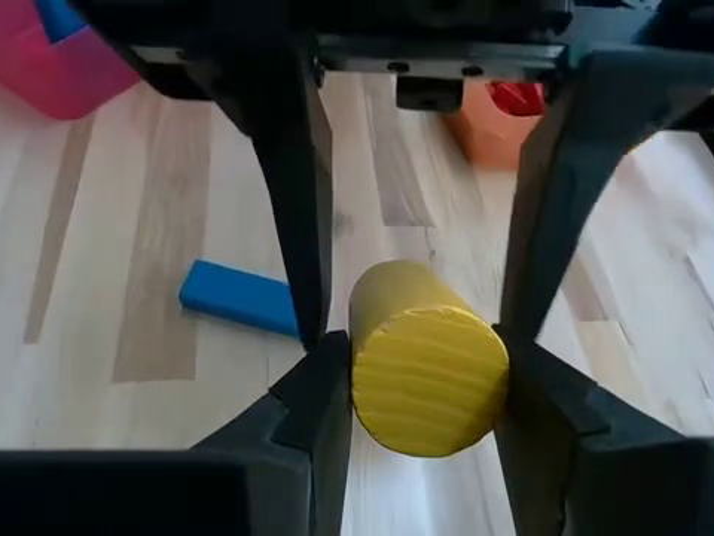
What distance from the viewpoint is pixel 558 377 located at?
3.11 inches

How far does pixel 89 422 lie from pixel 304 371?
0.24 metres

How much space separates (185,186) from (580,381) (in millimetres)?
335

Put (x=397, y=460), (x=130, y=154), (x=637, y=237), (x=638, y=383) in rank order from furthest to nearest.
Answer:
(x=637, y=237) > (x=130, y=154) > (x=638, y=383) > (x=397, y=460)

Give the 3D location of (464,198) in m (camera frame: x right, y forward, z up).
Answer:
(0.090, 0.400, 0.057)

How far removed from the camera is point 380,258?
13.90 inches

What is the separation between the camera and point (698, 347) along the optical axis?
1.173 feet

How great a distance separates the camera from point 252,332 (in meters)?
0.31

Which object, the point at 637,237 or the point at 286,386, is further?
the point at 637,237

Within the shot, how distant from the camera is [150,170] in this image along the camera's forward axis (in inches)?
14.25

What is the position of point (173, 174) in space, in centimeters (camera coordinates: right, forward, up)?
(-13.8, 36.3, 7.0)

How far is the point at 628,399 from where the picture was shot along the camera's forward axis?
0.33 m

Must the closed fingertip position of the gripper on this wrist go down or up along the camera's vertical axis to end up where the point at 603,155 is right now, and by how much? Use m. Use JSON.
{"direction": "up", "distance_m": 0.046}

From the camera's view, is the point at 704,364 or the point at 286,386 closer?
the point at 286,386

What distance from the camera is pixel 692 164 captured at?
0.48 m

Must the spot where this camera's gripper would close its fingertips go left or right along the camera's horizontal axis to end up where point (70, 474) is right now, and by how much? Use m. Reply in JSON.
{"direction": "left", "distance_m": 0.032}

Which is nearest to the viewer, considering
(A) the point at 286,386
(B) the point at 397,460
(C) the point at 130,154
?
(A) the point at 286,386

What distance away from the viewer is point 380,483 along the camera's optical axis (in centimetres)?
27.1

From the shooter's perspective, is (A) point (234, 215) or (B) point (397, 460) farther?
(A) point (234, 215)

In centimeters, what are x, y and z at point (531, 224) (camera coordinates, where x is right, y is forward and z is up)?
(4.4, 12.1, 1.1)

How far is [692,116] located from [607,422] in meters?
0.13

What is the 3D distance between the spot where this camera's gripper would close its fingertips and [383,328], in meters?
0.02

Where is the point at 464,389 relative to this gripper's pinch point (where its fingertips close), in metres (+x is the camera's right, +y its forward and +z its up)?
(0.009, -0.020, -0.004)

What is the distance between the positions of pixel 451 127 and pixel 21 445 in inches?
15.42

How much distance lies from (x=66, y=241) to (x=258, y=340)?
0.14m

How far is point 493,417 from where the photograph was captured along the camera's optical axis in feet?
0.29

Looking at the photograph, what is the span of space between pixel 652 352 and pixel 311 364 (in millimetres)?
348
